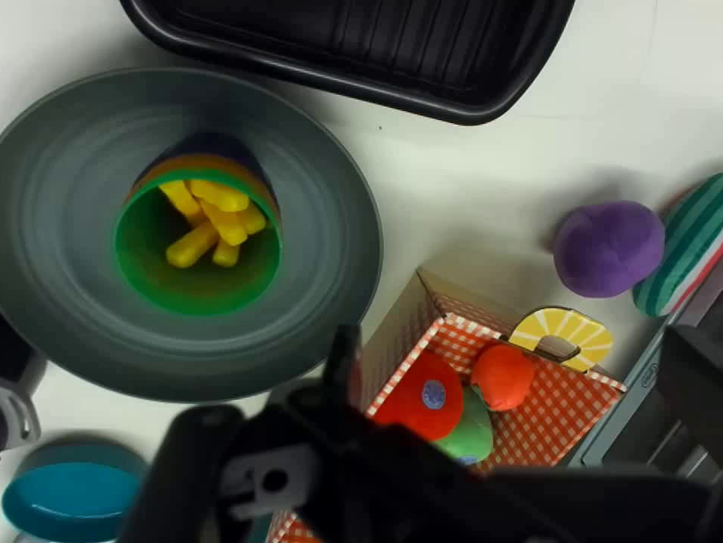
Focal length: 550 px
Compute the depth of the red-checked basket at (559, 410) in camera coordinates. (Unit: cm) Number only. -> 44.5
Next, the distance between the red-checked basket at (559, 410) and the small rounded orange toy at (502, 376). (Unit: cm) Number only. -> 5.3
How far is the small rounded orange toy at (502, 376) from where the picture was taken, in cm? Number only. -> 45.6
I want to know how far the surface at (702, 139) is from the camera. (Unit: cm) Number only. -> 41.1
